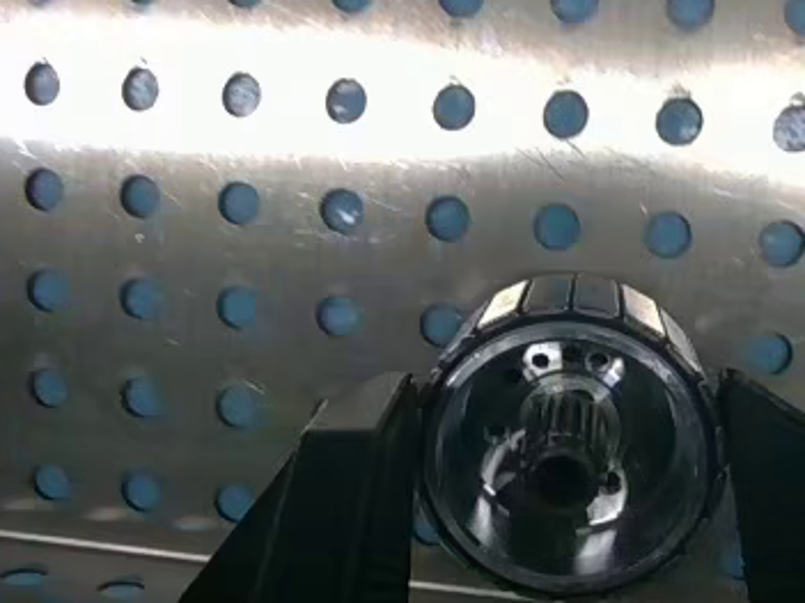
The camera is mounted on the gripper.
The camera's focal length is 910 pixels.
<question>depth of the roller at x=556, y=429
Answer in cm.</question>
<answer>Depth: 9.8 centimeters.</answer>
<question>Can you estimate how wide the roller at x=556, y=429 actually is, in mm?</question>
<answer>32 millimeters wide.</answer>
